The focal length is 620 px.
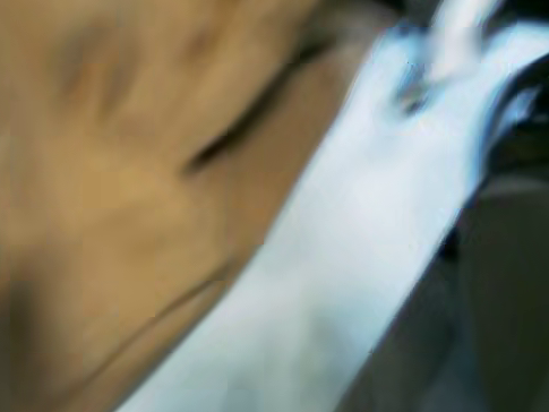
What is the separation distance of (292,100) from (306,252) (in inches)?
2.89

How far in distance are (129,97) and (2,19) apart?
0.165ft

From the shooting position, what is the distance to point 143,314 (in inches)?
8.76

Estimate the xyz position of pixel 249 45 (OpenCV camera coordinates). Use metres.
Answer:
(-0.011, -0.065, 0.260)

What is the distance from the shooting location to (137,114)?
9.26 inches

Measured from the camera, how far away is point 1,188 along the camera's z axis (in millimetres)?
199

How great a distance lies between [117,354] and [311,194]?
0.427ft

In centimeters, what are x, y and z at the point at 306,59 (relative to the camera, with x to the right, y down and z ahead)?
(1.5, -7.0, 30.6)

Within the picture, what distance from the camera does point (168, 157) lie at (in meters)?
0.240

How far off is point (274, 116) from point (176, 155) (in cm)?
6.5

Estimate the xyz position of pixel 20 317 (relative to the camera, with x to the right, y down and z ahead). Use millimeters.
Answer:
(-82, 36, 192)

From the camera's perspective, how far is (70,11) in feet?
0.733

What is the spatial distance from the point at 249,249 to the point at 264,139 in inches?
2.00

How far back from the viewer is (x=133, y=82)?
236mm

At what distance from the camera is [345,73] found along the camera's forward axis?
32.7 cm

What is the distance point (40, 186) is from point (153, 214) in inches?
1.70

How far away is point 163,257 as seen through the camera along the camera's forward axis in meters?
0.231

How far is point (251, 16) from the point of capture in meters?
0.262
